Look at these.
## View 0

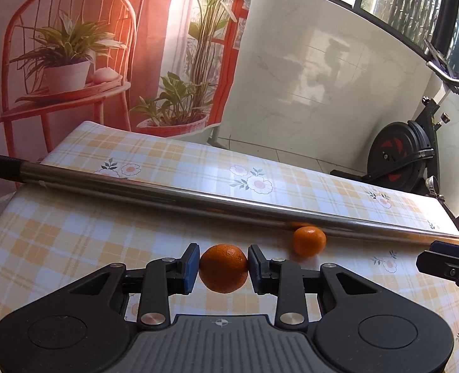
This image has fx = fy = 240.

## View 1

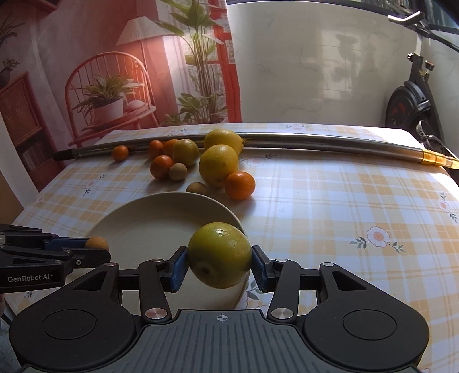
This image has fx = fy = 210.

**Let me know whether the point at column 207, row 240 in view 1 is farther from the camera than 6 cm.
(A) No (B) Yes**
B

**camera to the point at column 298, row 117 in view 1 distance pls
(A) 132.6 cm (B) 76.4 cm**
A

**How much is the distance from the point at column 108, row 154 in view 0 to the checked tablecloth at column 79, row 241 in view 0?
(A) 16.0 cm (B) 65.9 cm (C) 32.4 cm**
A

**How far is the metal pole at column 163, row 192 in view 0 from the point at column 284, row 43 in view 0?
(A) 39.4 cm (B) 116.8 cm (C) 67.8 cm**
B

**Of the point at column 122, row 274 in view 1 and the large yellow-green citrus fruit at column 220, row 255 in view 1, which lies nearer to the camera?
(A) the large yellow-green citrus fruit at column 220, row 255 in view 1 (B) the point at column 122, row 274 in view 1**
B

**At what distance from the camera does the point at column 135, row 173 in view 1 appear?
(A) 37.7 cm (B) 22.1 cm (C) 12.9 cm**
A

